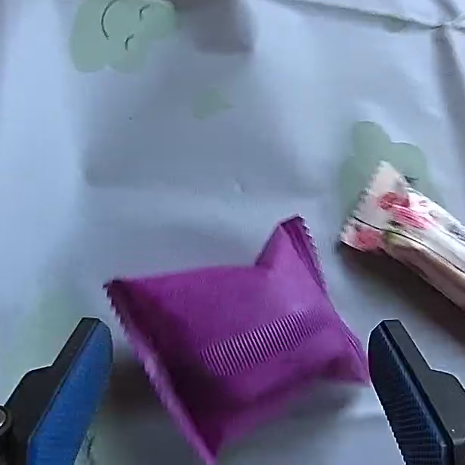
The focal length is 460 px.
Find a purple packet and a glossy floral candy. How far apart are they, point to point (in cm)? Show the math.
Purple packet: pixel (242, 342), depth ≈ 11.0 cm
Glossy floral candy: pixel (442, 256), depth ≈ 14.2 cm
Offset in the image plane ≈ 6.8 cm
Depth offset = 14.2 − 11.0 = 3.2 cm
Distance = √(offset in the image plane² + depth offset²) = √(6.8² + 3.2²) = 7.5 cm
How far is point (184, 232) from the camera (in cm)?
15.0
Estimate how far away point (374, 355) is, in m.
0.110
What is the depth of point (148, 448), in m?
0.122
